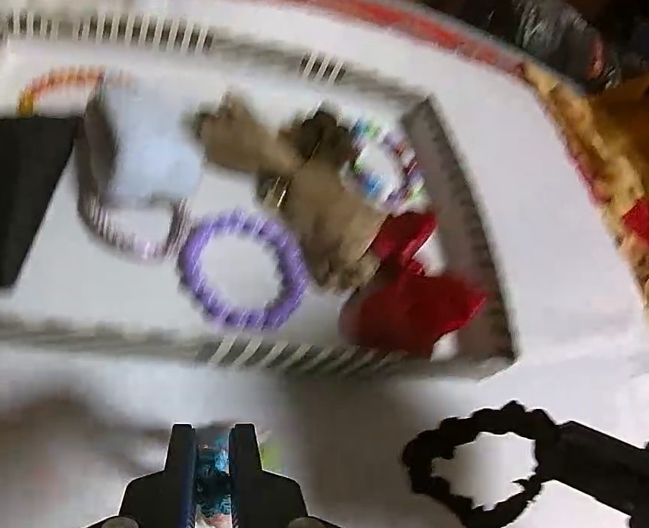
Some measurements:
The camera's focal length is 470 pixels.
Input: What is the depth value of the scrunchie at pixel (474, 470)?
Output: 0.246 metres
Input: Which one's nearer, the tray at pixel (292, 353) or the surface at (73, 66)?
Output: The tray at pixel (292, 353)
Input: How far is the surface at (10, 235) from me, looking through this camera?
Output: 0.170 metres
